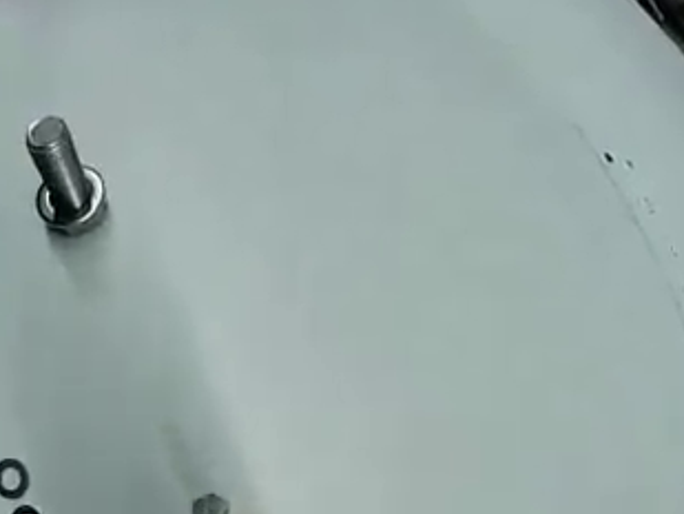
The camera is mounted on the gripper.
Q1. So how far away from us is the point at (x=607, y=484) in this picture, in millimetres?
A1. 240 mm

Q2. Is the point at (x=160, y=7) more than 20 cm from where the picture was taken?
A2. yes

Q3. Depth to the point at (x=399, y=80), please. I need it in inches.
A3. 12.9 in

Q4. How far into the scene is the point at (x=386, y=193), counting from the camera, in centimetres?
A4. 27.4 cm

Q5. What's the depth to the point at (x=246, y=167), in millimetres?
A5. 257 mm

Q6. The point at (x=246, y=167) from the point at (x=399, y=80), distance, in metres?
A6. 0.143 m

